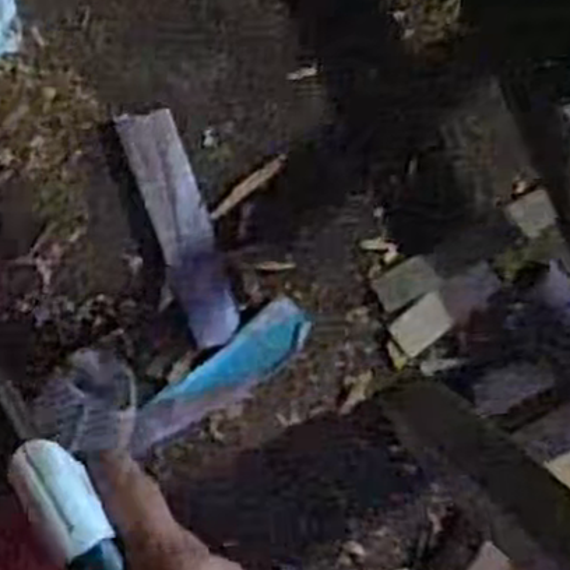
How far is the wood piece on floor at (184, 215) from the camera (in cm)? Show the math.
Edge pixels: (142, 113), (222, 345)
Actual size ≈ 23.2 cm
Size in pixels = √((222 − 142)² + (345 − 113)²) = 245 px
Focal length ≈ 1080 px
Distance = focal length × actual size ÷ size in pixels = 1080 × 23.2 ÷ 245 = 102.3 cm
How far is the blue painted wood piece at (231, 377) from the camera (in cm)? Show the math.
Edge pixels: (131, 451), (304, 311)
Actual size ≈ 21.4 cm
Size in pixels = √((304 − 131)² + (451 − 311)²) = 223 px
Distance = focal length × actual size ÷ size in pixels = 1080 × 21.4 ÷ 223 = 103.6 cm
